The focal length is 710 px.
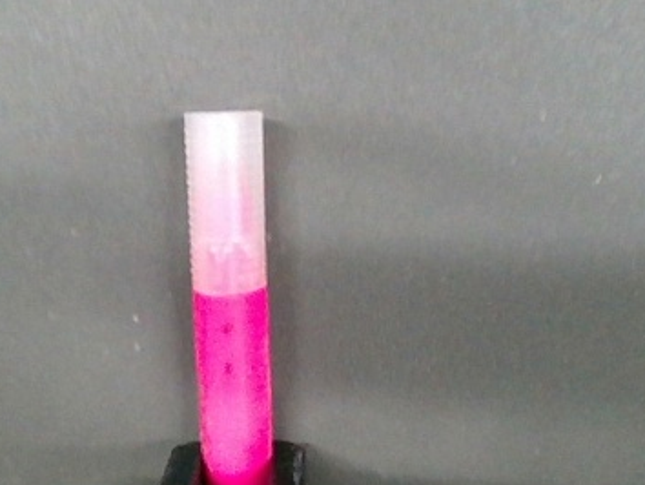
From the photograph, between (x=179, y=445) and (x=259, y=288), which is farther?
(x=179, y=445)

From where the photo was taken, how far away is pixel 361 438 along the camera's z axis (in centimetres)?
15.8

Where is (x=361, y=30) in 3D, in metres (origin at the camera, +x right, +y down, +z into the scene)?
(0.008, -0.042, 0.142)

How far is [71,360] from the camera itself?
153mm

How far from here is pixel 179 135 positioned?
5.71 inches

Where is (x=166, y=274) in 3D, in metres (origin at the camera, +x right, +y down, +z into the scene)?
(-0.034, 0.007, 0.150)

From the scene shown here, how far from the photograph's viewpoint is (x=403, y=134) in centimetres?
14.6

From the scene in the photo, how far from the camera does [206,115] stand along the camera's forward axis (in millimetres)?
130

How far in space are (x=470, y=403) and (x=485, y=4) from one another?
8.4 cm

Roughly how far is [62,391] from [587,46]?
0.133 m

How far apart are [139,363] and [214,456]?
27mm

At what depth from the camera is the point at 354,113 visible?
145mm

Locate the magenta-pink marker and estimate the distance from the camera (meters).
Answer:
(230, 354), 0.137 meters

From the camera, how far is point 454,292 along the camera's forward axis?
0.499 feet

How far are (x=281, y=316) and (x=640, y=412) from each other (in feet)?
0.269

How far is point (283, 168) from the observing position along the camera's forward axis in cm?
14.6
